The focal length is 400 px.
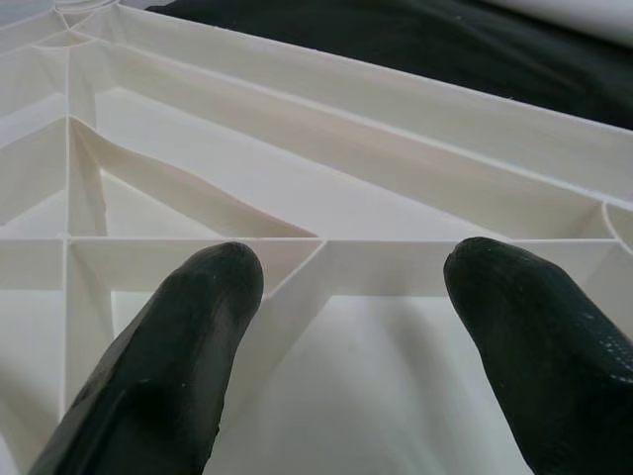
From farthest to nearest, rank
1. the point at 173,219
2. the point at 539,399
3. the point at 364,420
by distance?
1. the point at 173,219
2. the point at 364,420
3. the point at 539,399

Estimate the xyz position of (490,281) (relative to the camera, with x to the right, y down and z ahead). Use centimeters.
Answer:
(3.4, 0.9, 8.0)

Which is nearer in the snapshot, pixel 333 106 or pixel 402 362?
pixel 402 362

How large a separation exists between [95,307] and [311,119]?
12.9 centimetres

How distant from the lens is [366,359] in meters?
0.139

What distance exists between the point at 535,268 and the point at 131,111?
0.844 feet

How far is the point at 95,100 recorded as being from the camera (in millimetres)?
260

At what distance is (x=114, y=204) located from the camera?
0.187 meters

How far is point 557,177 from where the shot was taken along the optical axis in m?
0.162

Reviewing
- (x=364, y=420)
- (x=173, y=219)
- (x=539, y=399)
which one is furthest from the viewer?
(x=173, y=219)

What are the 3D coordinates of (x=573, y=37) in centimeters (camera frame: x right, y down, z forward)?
(19.0, -15.1, 30.0)

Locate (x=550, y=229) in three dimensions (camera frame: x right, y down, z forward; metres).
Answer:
(0.094, -0.003, 0.163)

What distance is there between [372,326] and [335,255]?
0.030 m

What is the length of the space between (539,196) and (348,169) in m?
0.089

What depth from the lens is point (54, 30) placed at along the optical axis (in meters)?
0.250

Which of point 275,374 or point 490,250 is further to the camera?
point 275,374

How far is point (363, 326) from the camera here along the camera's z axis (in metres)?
0.146

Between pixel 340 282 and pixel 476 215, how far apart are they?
7.2cm

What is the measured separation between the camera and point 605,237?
140mm

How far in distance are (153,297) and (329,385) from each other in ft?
0.259

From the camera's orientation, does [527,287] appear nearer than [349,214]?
Yes

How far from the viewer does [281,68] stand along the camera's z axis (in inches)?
8.04

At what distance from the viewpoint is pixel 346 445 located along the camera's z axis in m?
0.118
